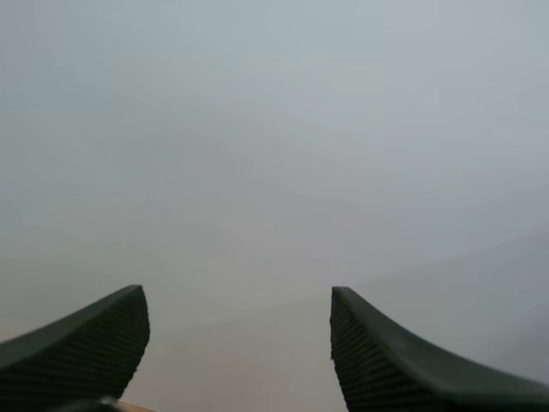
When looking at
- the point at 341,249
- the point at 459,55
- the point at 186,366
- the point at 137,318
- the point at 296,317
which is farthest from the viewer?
the point at 186,366

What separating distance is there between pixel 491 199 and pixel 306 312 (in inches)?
10.45

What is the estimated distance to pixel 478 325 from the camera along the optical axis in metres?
0.433

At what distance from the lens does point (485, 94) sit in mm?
317

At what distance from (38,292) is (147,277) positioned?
0.195 m

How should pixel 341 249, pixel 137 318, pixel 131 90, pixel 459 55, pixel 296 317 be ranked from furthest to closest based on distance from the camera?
pixel 296 317 → pixel 341 249 → pixel 131 90 → pixel 459 55 → pixel 137 318

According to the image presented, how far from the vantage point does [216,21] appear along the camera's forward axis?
0.320 metres

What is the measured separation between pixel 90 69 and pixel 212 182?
0.572 feet

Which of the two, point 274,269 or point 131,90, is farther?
point 274,269

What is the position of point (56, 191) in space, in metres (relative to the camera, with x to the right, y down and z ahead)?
(-0.282, -0.022, 0.422)

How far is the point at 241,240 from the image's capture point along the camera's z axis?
16.51 inches

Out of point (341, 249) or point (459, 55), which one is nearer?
point (459, 55)

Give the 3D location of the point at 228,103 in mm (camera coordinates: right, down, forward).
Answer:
(-50, -111, 347)

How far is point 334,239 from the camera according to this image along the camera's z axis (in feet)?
1.321

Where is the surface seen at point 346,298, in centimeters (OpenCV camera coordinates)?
(2.2, 2.8, 10.3)

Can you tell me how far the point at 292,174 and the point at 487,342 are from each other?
1.158ft

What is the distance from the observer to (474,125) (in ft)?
1.080

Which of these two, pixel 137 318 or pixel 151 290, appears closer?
pixel 137 318

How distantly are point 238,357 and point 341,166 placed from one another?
0.345 m

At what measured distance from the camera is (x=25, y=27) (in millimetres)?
342

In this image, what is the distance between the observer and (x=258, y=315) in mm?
472

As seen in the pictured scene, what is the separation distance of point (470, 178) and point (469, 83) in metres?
0.098

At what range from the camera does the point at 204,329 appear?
0.499 m
